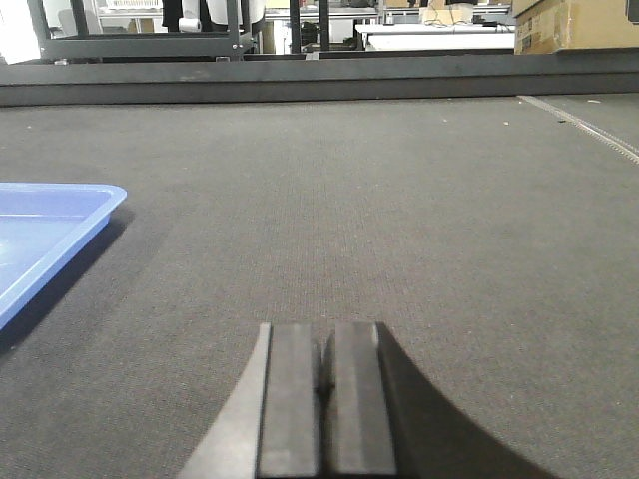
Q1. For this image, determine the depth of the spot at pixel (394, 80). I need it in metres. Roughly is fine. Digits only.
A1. 1.03

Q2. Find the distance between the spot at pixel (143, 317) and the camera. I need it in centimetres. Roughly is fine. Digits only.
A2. 35

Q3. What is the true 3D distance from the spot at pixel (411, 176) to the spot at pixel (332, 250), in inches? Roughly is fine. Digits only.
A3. 8

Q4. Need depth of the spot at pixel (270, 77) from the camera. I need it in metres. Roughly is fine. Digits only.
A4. 1.03

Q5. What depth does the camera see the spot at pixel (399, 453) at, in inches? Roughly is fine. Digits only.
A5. 3

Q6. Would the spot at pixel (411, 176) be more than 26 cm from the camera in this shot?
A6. Yes.

